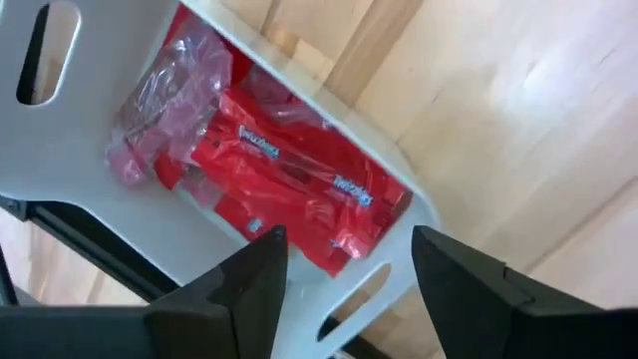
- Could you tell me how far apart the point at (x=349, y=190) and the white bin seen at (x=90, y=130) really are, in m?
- About 0.162 m
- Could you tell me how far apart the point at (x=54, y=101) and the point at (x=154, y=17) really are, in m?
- About 0.071 m
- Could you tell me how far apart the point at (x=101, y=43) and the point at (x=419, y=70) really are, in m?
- About 0.171 m
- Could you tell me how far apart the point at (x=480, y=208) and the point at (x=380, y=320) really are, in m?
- About 0.105 m
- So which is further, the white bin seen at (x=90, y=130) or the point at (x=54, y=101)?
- The white bin seen at (x=90, y=130)
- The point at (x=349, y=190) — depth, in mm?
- About 183 mm
